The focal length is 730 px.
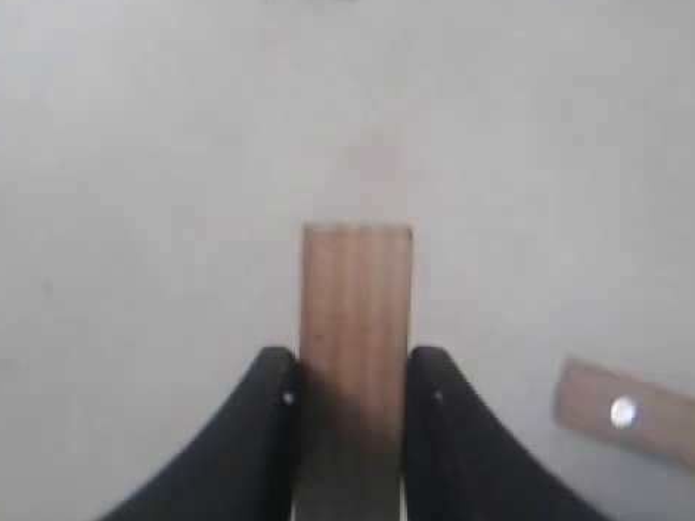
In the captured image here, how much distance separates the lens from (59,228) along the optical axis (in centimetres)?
22.1

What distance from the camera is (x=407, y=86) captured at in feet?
0.698

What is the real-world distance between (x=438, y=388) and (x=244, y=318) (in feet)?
0.425

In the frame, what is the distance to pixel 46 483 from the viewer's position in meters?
0.226

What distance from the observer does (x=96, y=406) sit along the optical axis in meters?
0.224

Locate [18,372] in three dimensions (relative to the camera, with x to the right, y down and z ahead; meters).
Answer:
(-0.099, 0.033, 0.224)

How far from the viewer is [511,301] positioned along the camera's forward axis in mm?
216

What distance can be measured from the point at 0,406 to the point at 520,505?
196 millimetres

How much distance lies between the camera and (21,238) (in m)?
0.221

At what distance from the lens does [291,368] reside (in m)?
0.104

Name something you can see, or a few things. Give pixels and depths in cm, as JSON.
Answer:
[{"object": "holed stick", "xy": [692, 430], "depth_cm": 21.1}]

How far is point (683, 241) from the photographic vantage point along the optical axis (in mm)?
213

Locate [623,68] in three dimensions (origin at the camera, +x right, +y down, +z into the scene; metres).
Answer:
(0.081, -0.056, 0.210)

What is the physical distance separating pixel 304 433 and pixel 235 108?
0.145 meters

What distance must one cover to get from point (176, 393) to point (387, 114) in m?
0.105
